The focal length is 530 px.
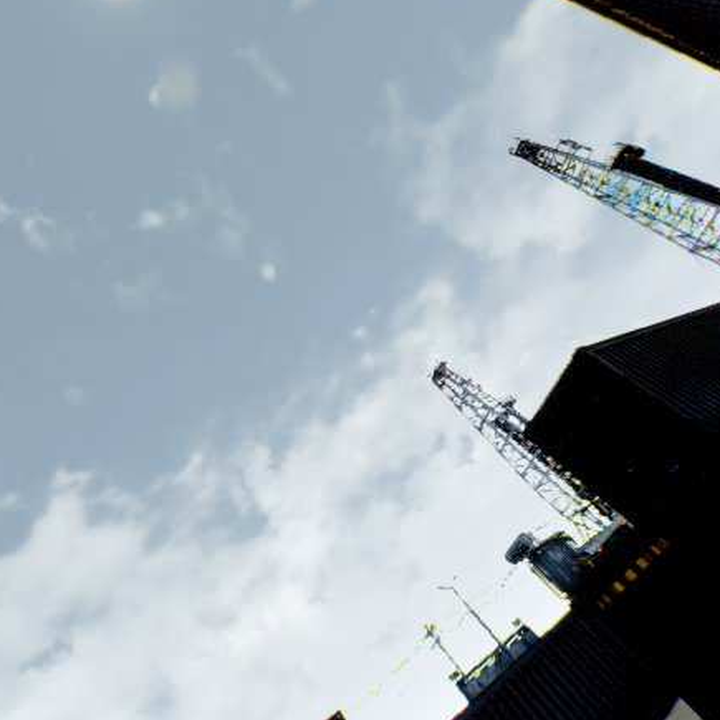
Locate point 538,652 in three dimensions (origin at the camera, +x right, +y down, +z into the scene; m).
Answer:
(4.61, 7.79, 14.77)

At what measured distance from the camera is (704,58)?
23.2 ft

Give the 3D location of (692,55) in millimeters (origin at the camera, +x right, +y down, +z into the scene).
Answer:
(4136, -3855, 7122)

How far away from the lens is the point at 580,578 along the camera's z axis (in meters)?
29.8

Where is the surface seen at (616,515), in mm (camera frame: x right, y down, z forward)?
(25688, 15907, 57479)

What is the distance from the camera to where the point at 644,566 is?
10.3 metres

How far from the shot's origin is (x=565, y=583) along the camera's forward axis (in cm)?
2964

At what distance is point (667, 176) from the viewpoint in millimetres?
49057

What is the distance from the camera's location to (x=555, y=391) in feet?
41.6

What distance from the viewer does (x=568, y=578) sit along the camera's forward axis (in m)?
29.7

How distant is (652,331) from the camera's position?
14469 millimetres

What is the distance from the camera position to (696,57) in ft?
23.5
